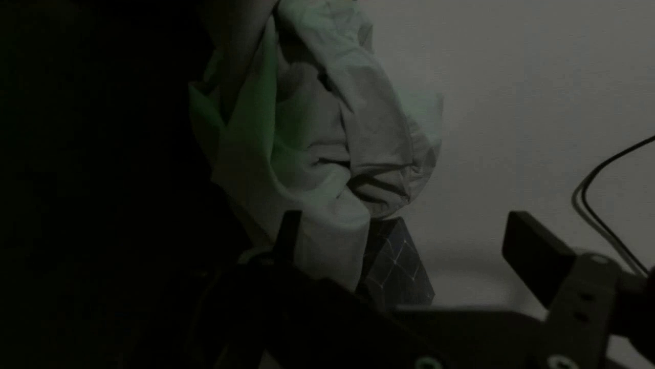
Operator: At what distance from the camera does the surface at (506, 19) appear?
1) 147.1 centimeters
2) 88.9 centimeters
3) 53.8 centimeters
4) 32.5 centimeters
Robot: 4
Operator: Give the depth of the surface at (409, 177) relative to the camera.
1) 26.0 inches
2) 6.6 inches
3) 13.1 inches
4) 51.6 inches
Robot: 3
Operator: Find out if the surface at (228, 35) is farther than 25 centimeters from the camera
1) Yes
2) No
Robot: 1
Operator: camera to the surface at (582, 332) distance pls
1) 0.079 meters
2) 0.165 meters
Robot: 1
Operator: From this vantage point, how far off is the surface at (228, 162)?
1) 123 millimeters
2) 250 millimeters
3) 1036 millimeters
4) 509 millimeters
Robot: 2
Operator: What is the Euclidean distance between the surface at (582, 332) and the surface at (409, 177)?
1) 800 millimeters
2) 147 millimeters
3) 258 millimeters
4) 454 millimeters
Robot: 3
